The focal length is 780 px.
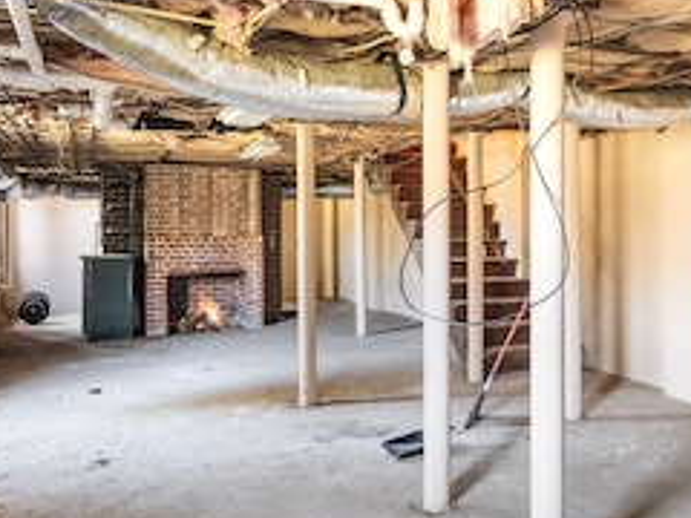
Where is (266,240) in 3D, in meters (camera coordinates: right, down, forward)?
(-0.96, -0.27, 10.99)

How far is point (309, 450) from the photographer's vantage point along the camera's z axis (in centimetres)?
479

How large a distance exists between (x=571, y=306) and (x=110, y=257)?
6.27 metres

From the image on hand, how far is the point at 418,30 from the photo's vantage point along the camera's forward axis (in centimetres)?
254

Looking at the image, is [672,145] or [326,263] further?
[326,263]

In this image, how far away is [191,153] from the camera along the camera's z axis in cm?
892

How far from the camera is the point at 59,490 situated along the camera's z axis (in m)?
4.35

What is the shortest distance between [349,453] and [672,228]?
2.98 meters

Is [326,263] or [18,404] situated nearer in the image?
[18,404]

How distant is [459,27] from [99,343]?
7.94 m

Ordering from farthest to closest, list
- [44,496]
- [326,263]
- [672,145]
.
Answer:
[326,263], [672,145], [44,496]

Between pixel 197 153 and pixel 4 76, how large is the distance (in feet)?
15.8

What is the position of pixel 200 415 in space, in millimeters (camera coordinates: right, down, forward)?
(-948, 1095, 5780)

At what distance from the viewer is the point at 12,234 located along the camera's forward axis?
46.0ft

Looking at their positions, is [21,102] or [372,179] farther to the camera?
[372,179]

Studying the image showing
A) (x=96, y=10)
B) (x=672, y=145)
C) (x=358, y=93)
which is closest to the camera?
(x=96, y=10)

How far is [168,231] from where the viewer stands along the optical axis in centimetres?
1015

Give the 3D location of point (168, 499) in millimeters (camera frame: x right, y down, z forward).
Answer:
(-820, 1183, 4103)

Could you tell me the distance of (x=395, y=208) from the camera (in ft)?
31.9

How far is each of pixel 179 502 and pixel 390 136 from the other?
4037 mm

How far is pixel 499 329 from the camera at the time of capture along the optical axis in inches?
269

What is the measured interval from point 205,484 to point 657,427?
9.26 feet

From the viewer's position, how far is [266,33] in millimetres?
3549
